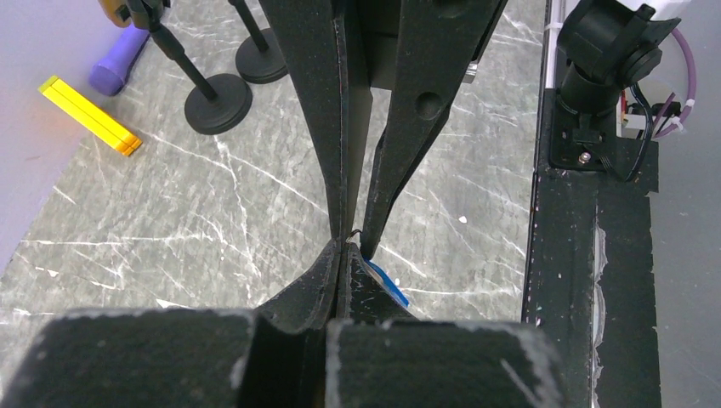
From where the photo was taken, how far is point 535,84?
489 mm

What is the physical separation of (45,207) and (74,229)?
3.10 inches

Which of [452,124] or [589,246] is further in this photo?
[452,124]

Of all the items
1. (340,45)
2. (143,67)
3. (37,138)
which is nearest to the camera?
(340,45)

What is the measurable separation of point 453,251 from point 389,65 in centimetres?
32.4

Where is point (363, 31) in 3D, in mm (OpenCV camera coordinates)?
(1, -56, 116)

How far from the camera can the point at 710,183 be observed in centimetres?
39.2

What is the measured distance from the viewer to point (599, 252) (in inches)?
15.18

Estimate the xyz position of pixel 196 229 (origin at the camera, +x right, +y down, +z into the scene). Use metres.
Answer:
(-0.222, 0.031, 0.499)

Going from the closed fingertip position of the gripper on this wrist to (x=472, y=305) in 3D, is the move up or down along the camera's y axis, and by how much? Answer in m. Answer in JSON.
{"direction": "down", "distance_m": 0.089}

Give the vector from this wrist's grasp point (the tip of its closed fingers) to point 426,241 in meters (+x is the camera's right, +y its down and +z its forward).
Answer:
(0.084, 0.024, 0.282)

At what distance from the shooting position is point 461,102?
1.635 ft

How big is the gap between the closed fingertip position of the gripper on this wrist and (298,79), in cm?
6.9

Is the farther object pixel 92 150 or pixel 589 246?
pixel 92 150

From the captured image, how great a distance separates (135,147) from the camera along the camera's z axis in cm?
57.5

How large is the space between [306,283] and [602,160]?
1.434 feet

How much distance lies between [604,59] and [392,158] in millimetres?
334

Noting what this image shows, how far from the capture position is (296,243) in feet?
1.517

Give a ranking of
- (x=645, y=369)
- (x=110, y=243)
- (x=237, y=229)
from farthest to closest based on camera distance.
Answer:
1. (x=110, y=243)
2. (x=237, y=229)
3. (x=645, y=369)

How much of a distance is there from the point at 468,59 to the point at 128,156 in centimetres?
62.5

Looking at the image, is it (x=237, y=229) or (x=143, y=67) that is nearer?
(x=237, y=229)

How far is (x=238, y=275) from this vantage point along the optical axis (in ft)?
1.510

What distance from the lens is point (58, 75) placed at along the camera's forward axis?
573 millimetres

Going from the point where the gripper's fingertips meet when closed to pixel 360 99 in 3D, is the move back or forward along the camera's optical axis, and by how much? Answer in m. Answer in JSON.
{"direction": "back", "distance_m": 0.019}

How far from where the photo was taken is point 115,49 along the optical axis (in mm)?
635

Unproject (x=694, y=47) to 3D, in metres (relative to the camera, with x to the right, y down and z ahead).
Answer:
(0.423, -0.201, 0.460)

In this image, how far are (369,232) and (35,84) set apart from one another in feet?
2.166
